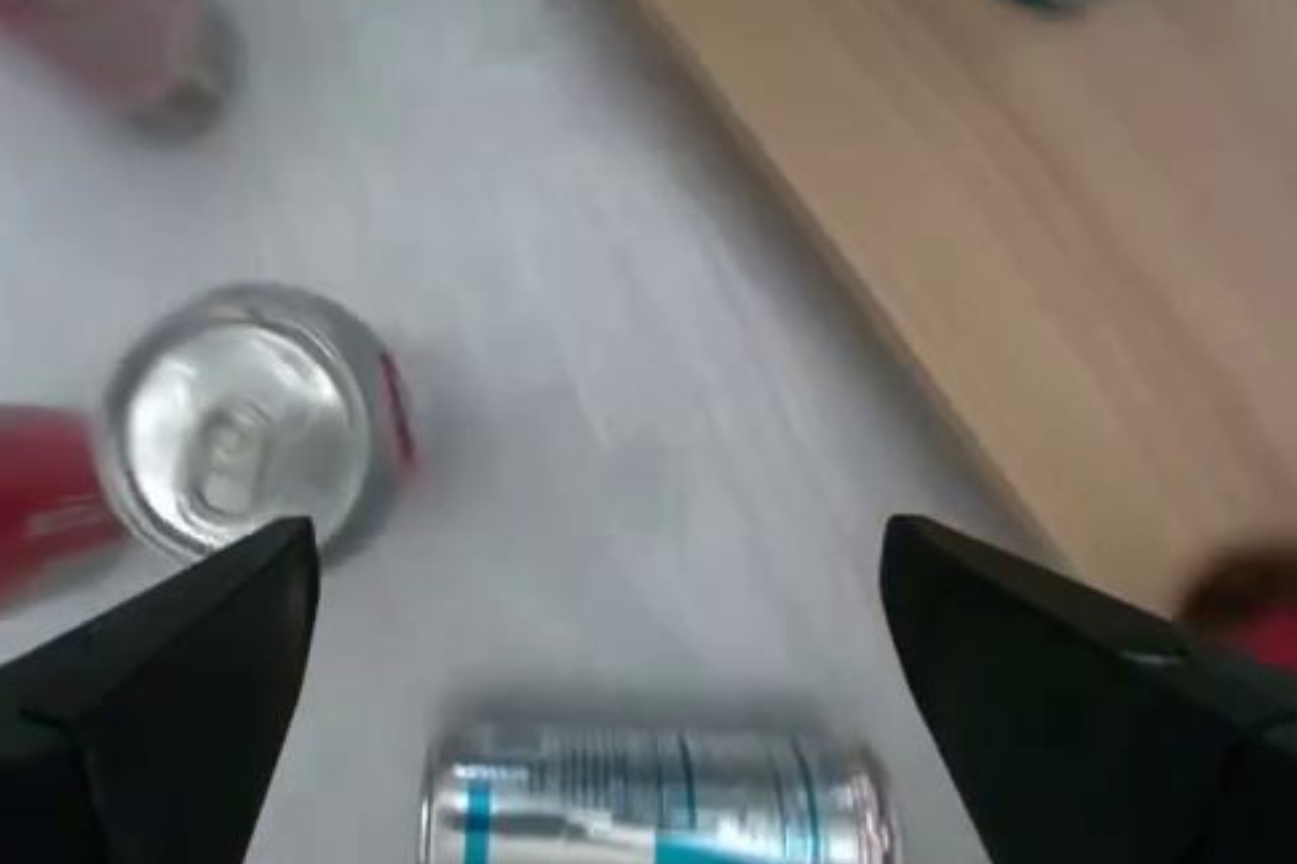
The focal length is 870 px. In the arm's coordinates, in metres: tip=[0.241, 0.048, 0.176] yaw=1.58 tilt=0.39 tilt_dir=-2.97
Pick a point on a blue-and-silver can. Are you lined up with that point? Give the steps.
Blue-and-silver can: at (656, 811)
Going straight down, the gripper lands at: (590, 484)
Offset right in the image: about 0.019 m
Offset up in the image: about -0.091 m
Image right, in the arm's axes = (cos(yaw), sin(yaw)) = (cos(1.58), sin(1.58)) = (-0.009, 1.000)
Image up, in the arm's axes = (-sin(yaw), cos(yaw)) = (-1.000, -0.009)
Move = offset right * image right + offset up * image up = 0.019 * (-0.009, 1.000) + (-0.091) * (-1.000, -0.009) = (0.091, 0.020) m
Goal = tip + move = (0.241, 0.048) + (0.091, 0.020) = (0.332, 0.068) m
Distance to move = sqrt(0.091^2 + 0.020^2) = 0.093 m
Lined up (within 0.02 m)? 0.093 >= 0.02, so no
